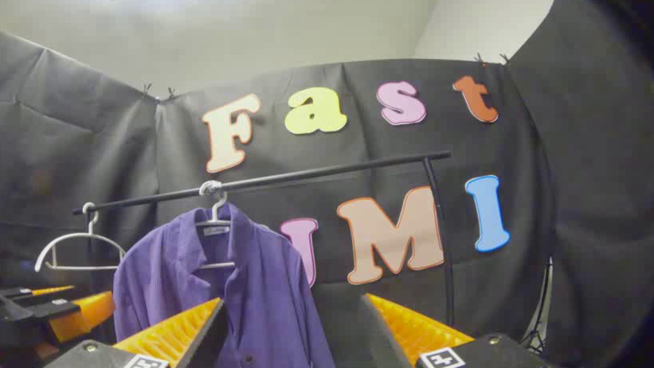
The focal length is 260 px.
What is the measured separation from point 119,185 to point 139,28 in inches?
66.11

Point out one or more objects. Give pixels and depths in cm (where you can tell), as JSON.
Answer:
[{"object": "empty white hanger", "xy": [80, 248]}, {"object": "purple button-up shirt", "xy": [248, 308], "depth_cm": 44.0}, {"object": "black rail", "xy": [287, 178], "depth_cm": 50.7}]

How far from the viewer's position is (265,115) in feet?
3.159

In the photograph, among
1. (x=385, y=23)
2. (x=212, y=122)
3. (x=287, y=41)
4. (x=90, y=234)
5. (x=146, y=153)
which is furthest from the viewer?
(x=287, y=41)

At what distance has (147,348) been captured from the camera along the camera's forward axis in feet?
0.213

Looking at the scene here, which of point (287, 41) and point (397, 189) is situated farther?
point (287, 41)

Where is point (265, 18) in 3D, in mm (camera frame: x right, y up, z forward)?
(-430, 1550, 1633)

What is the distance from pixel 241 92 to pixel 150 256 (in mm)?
920

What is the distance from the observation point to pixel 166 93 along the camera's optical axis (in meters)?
1.065

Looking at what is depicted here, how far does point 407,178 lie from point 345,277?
1.396ft

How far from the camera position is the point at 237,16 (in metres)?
1.522

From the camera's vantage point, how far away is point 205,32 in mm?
1562

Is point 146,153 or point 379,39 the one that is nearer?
point 146,153

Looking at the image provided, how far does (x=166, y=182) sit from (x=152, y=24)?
5.309 ft

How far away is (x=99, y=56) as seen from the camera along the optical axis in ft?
4.022

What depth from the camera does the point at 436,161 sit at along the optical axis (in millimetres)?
868

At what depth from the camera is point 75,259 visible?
1.270 ft

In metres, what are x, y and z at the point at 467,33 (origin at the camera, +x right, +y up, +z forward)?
(0.920, 1.057, 1.135)
